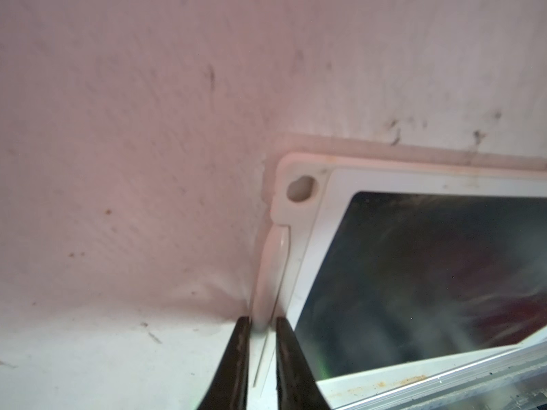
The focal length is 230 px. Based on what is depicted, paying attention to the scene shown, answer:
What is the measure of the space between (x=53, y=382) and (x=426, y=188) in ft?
0.550

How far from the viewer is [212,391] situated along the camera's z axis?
0.060m

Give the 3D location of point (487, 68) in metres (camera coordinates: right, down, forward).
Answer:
(0.050, -0.030, 0.057)

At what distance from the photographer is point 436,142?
0.066 meters

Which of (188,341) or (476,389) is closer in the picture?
(188,341)

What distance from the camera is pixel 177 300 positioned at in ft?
0.278

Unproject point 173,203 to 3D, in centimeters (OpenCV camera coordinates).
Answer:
(-2.7, 0.0, 6.0)

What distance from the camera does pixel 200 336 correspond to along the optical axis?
10.3 cm

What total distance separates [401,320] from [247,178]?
0.385ft

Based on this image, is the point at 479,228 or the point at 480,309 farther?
the point at 480,309

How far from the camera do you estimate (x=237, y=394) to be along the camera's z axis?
0.202ft

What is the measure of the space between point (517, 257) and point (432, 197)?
6.8 centimetres

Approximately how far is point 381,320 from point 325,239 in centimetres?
7.2

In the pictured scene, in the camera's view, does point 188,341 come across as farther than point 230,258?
Yes

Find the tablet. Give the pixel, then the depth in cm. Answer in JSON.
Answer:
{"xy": [429, 284], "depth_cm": 10.6}

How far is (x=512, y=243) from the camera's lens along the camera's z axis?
0.098 meters

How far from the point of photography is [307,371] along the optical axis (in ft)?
0.220

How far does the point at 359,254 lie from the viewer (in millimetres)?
86
